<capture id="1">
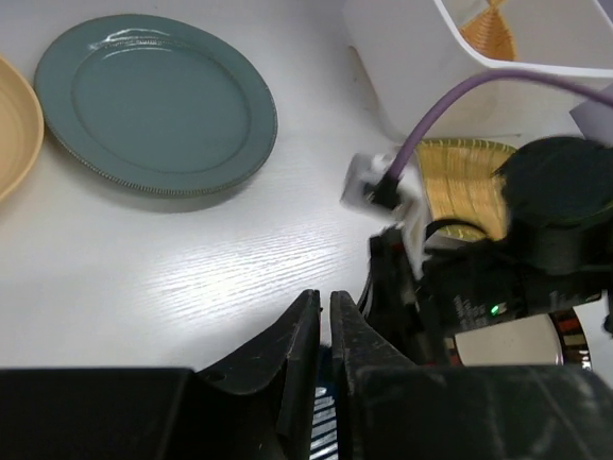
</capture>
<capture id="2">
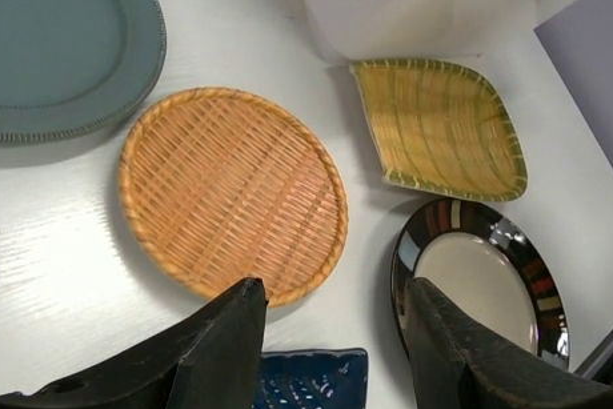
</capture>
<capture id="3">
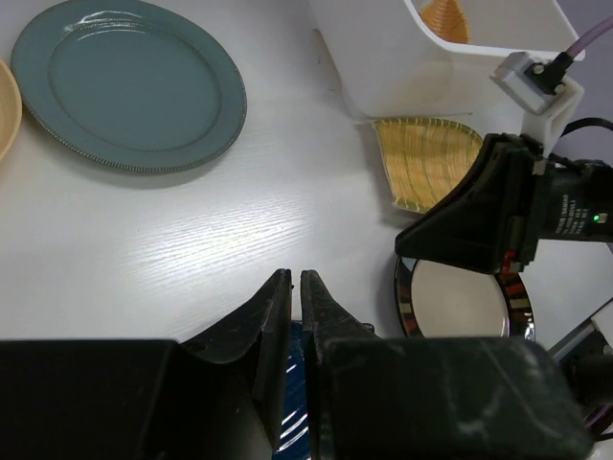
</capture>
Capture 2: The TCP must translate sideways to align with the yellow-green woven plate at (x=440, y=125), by 102 mm right.
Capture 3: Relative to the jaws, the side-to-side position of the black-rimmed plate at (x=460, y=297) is 197 mm right.
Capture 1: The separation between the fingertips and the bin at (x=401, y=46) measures 400 mm.
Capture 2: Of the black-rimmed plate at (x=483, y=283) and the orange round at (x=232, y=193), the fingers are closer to the orange round.
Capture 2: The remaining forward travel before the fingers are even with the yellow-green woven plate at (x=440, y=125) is 364 mm.
